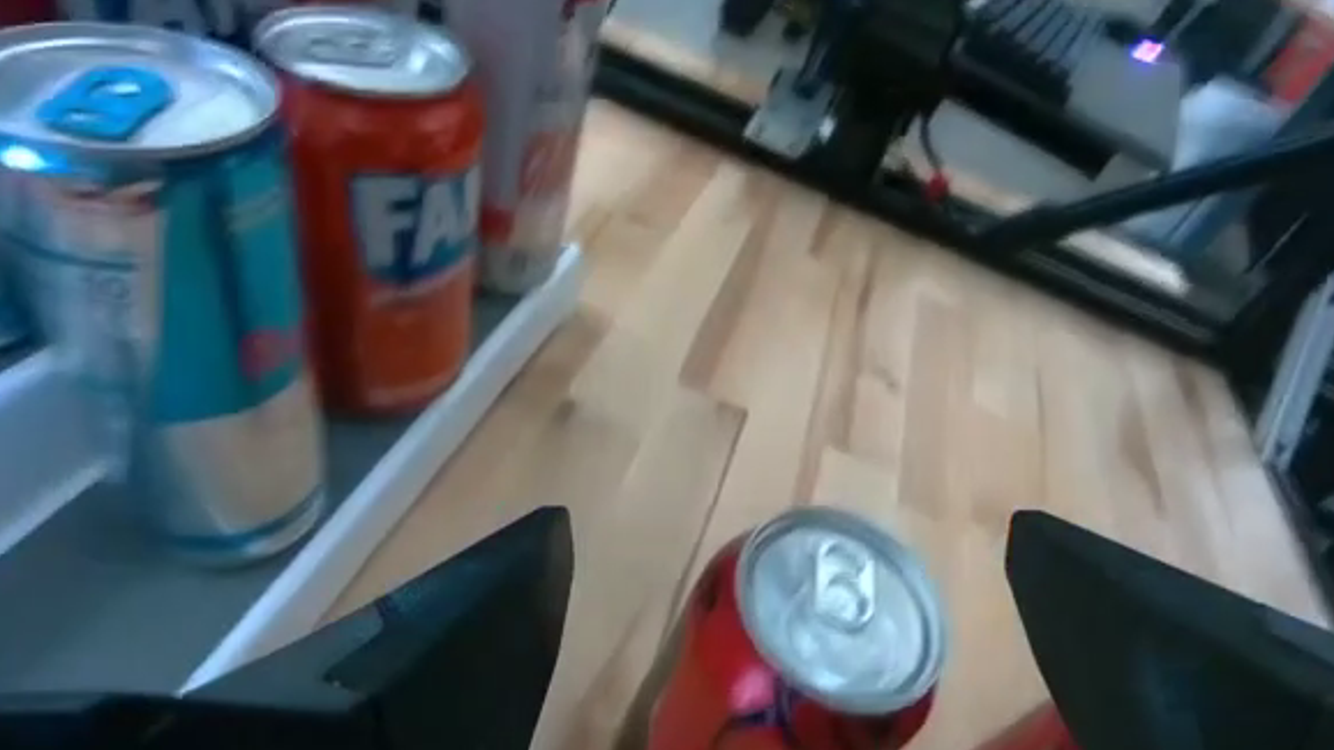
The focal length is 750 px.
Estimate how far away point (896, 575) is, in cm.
18.9
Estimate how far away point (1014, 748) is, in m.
0.213
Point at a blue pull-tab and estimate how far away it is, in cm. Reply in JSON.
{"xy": [109, 102], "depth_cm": 13.9}
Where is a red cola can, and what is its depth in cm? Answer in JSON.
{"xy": [788, 691], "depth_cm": 16.0}
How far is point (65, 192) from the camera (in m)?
0.131
